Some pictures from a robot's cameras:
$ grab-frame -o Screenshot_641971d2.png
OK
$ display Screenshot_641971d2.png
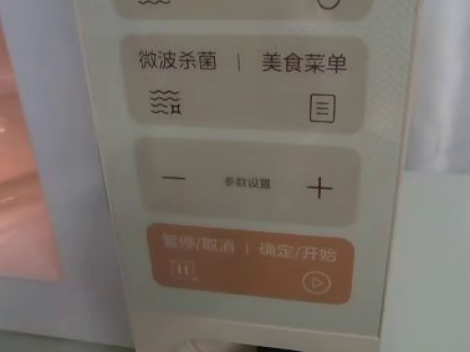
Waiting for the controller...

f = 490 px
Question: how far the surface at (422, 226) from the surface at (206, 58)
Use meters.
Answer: 0.231

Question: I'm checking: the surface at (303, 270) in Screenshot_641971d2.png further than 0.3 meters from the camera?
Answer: no

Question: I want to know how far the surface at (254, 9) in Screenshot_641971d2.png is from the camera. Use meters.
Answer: 0.106

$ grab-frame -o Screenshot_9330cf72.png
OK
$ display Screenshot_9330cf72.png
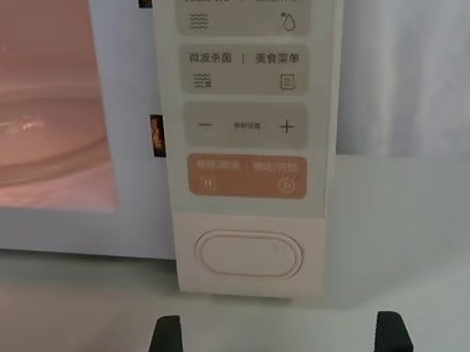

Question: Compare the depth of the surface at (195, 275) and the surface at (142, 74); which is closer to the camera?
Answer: surface at (142, 74)

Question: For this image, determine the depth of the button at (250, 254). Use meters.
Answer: 0.261

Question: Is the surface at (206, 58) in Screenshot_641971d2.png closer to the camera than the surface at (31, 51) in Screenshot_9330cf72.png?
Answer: yes

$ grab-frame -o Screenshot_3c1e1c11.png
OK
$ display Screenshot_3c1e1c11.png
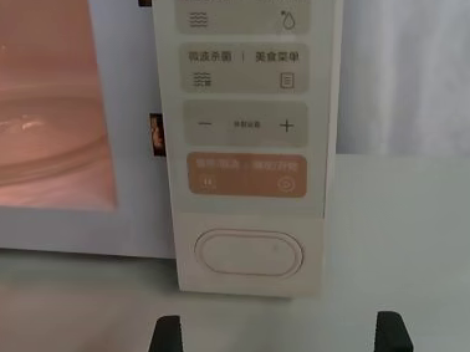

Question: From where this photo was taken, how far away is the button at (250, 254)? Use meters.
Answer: 0.261

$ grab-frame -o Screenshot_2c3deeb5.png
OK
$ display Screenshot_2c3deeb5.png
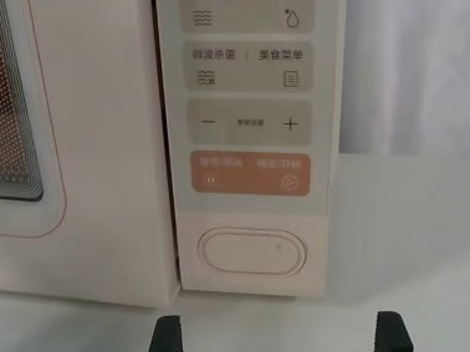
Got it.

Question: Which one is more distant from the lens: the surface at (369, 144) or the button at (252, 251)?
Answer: surface at (369, 144)

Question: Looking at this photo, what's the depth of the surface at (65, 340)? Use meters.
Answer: 0.265

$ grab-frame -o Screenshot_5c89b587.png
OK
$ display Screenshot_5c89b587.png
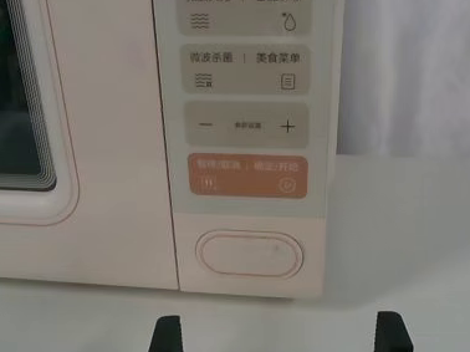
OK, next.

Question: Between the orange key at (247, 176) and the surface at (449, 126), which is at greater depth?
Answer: surface at (449, 126)

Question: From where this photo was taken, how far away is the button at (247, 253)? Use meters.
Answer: 0.261

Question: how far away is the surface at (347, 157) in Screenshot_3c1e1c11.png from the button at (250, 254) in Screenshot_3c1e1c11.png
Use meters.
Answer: 0.238

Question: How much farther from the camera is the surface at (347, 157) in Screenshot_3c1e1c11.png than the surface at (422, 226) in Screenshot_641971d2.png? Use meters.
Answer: 0.168

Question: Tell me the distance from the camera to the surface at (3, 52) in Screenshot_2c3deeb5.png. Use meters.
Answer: 0.236

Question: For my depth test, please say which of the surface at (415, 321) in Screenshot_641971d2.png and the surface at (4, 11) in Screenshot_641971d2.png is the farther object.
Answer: surface at (415, 321) in Screenshot_641971d2.png

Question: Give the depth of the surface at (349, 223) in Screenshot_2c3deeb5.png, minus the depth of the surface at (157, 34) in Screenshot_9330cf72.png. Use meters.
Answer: 0.143

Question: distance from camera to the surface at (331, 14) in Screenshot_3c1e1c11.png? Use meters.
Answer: 0.203

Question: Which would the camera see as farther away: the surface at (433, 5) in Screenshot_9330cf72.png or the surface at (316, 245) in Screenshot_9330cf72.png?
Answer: surface at (433, 5) in Screenshot_9330cf72.png

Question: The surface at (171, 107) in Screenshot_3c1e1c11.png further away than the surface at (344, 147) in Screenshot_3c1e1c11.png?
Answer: no

